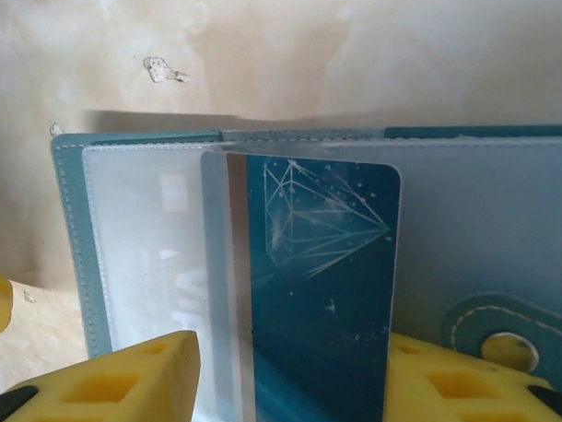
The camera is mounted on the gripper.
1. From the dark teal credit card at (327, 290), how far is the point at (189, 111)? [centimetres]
6.6
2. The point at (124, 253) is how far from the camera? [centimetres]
11.6
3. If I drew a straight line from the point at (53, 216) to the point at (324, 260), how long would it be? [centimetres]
11.8
